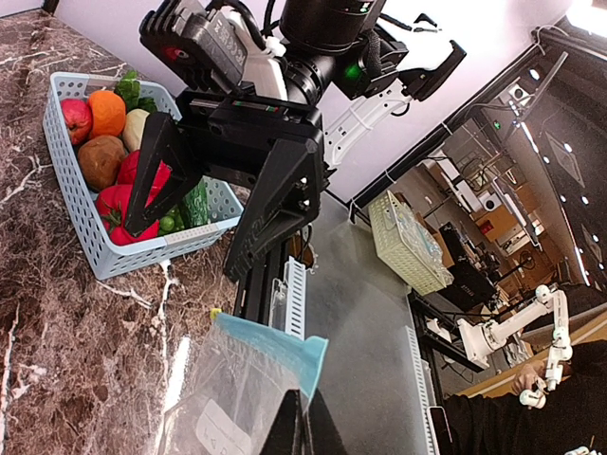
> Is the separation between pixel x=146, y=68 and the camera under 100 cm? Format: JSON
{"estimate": true}
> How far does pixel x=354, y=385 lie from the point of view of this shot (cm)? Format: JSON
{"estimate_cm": 49.3}
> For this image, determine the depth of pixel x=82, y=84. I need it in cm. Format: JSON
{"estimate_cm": 36.5}
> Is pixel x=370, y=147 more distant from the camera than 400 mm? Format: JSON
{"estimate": true}
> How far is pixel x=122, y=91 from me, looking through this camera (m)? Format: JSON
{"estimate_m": 0.421}
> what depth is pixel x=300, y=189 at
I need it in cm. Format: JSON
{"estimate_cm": 18.9}
